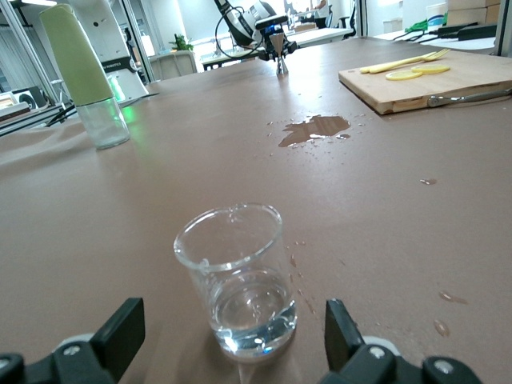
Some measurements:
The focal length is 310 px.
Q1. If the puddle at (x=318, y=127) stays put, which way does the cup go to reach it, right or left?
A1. Right

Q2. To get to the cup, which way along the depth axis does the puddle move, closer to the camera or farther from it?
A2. Closer

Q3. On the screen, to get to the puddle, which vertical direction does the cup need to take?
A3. Up

